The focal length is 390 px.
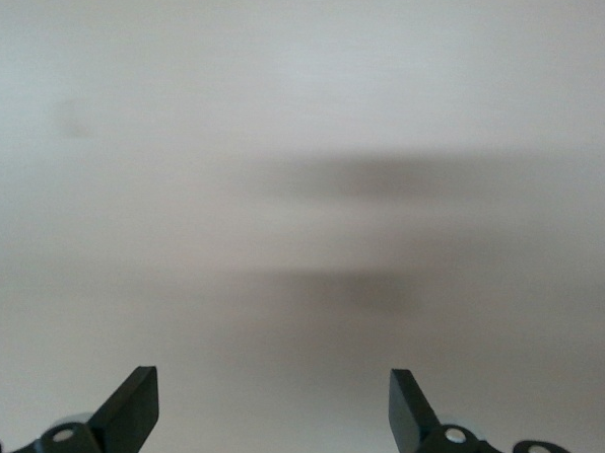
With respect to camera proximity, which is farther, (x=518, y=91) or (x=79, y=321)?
(x=79, y=321)

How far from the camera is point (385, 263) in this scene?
29.2cm

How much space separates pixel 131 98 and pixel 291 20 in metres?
0.132

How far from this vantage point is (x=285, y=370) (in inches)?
13.08

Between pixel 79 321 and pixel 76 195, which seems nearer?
pixel 76 195

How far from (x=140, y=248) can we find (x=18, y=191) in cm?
11.9

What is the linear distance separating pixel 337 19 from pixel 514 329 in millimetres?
251

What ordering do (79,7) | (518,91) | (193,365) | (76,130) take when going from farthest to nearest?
(193,365) → (76,130) → (79,7) → (518,91)

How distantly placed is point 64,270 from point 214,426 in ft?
0.648

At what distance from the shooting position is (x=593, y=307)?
0.897 feet

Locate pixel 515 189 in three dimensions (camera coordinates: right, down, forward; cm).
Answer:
(14.2, -2.5, 26.2)

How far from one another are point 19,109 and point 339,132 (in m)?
0.258

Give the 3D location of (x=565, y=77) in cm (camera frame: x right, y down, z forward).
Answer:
(16.1, -9.1, 24.0)

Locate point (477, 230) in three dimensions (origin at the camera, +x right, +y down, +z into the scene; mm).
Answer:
(122, 3, 274)

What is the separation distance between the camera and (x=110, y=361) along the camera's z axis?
0.365m

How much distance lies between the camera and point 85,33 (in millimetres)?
286

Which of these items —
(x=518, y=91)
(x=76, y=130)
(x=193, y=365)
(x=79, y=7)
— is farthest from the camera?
(x=193, y=365)

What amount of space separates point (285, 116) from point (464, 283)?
0.577 ft

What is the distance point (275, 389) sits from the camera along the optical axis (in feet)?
1.114

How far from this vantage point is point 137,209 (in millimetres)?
317

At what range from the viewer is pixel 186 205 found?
1.013 ft

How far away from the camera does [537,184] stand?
25.9 cm
